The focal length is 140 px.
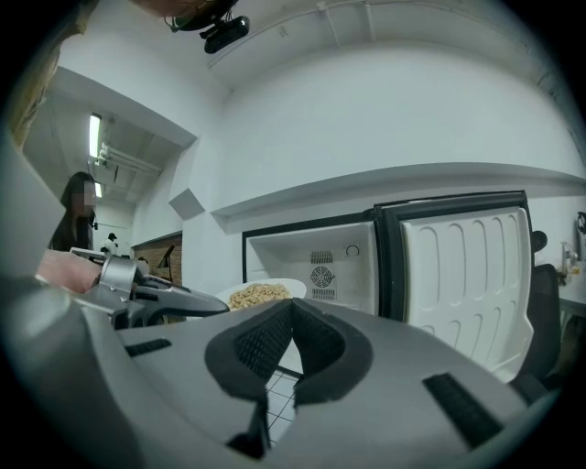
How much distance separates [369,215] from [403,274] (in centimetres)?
13.3

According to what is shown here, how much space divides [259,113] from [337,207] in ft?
2.982

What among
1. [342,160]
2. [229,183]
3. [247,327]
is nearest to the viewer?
[247,327]

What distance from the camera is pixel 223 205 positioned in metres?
0.819

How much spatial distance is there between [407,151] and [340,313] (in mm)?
690

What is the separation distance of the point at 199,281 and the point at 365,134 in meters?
1.269

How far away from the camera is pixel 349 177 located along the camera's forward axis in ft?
1.806

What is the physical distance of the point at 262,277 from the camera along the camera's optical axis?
1.536 ft

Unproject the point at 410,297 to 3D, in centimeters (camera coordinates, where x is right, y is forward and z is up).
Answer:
(19.0, 17.5, -10.5)

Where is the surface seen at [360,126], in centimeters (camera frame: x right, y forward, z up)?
(31.2, 52.4, 50.1)

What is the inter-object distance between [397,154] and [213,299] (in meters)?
0.730

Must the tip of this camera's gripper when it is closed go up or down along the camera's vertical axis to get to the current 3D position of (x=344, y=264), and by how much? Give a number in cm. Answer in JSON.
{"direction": "down", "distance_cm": 5.9}

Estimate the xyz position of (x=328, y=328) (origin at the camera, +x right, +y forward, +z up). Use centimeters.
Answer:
(1.9, 6.8, -5.4)

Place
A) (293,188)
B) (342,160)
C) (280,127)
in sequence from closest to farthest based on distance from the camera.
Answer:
(342,160) → (293,188) → (280,127)

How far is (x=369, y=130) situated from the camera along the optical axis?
50.5cm

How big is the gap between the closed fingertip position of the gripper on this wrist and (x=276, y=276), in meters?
0.454

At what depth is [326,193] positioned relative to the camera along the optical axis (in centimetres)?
70.2

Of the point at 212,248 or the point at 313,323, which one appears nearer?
the point at 313,323

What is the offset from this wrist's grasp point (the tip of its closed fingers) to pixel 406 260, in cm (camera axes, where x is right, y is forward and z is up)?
(19.2, 8.2, 0.7)

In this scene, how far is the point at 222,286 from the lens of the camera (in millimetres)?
874

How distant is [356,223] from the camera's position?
283 millimetres

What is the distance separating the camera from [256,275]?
44.9cm

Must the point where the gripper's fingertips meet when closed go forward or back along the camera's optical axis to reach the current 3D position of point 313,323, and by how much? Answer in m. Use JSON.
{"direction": "back", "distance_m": 0.027}

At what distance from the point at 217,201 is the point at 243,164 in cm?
29.9

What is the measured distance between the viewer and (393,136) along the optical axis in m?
0.460
